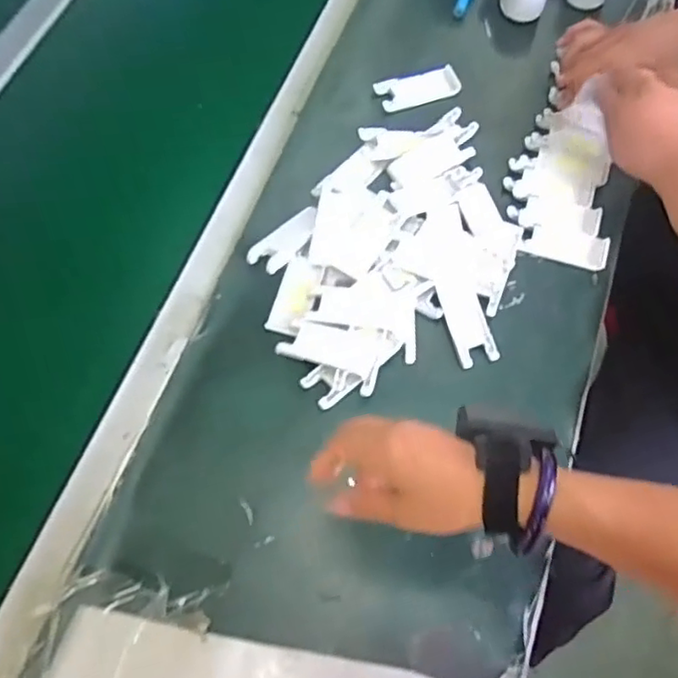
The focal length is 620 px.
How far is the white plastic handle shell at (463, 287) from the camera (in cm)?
67.4
